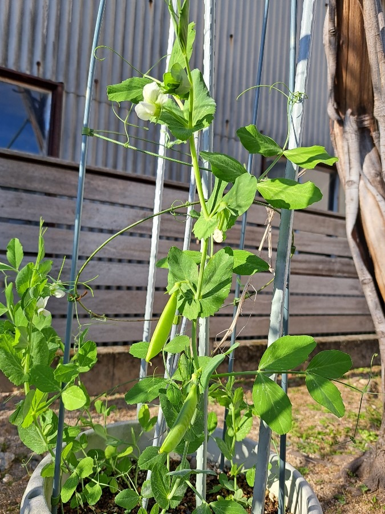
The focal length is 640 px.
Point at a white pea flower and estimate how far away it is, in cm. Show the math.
Location: (150, 102)
Edge pixels: (144, 119), (158, 85)
Size in pixels = sqrt((158 - 144)^2 + (119 - 85)^2) = 37 px
True size: about 3.7 cm
Depth = focal length * true size / size in pixels = 640 * 3.7 / 37 = 64.0 cm
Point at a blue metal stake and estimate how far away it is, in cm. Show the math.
Location: (75, 256)
Edge pixels: (55, 512), (102, 0)
Size in pixels = sqrt((102 - 55)^2 + (512 - 0)^2) = 514 px
True size: about 63.9 cm
Depth = focal length * true size / size in pixels = 640 * 63.9 / 514 = 79.6 cm
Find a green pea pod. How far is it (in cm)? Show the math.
Location: (181, 422)
Edge pixels: (166, 453), (196, 384)
Size in pixels = sqrt((196 - 166)^2 + (453 - 384)^2) = 75 px
True size: about 7.1 cm
Depth = focal length * true size / size in pixels = 640 * 7.1 / 75 = 60.6 cm
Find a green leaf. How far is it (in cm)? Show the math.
Location: (217, 281)
Edge pixels: (206, 316), (226, 247)
Size in pixels = sqrt((226 - 206)^2 + (316 - 247)^2) = 72 px
True size: about 7.5 cm
Depth = focal length * true size / size in pixels = 640 * 7.5 / 72 = 66.7 cm
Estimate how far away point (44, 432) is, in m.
0.86
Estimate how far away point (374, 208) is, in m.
1.15
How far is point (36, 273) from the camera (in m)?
0.84
